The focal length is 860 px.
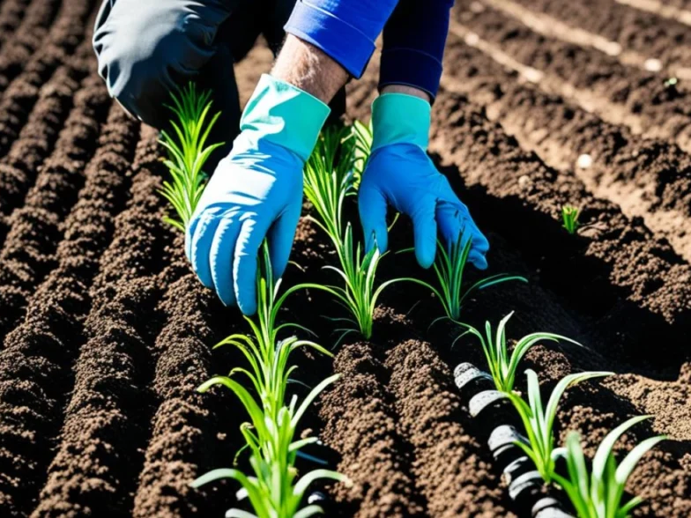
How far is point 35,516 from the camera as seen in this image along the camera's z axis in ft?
5.83

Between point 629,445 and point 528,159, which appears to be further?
point 528,159

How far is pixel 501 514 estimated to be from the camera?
1681 mm

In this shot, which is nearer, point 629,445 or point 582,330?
point 629,445

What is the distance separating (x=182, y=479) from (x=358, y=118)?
238 centimetres

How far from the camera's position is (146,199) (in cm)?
303

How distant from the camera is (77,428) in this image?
201cm

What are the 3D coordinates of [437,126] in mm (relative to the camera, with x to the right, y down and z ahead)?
(404, -581, 3771)

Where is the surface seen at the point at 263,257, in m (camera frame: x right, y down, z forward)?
(-0.22, 0.00, 2.31)

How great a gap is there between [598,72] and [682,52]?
53 cm

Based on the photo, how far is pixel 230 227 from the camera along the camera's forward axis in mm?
2235

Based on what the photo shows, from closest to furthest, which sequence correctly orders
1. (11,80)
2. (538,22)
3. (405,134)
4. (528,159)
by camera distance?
(405,134) < (528,159) < (11,80) < (538,22)

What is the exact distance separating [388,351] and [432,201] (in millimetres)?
495

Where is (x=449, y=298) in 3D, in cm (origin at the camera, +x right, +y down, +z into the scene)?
(28, 11, 233)

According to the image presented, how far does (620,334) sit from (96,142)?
230cm

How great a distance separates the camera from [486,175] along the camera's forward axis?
326cm

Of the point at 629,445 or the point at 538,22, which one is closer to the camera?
the point at 629,445

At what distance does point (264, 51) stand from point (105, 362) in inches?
122

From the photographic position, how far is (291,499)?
1.63 meters

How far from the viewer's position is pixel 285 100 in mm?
2362

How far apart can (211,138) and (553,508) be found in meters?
1.93

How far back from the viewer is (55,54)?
468 centimetres

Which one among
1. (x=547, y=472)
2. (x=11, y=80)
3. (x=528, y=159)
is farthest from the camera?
(x=11, y=80)
